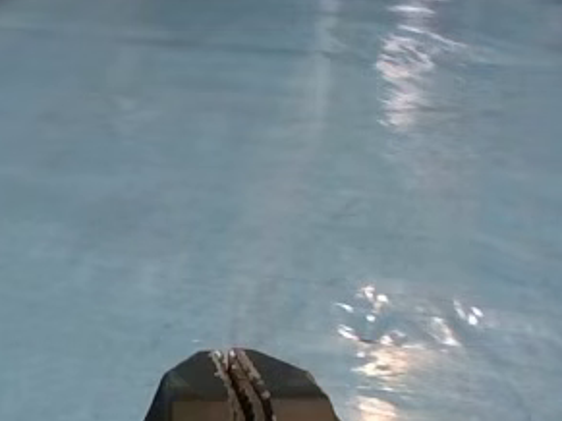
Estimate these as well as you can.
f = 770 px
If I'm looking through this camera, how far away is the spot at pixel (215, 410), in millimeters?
Maybe 78 mm.
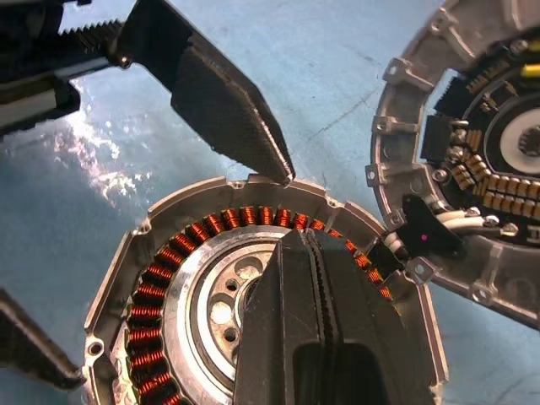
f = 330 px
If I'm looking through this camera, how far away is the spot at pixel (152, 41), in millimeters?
Maybe 112 mm.
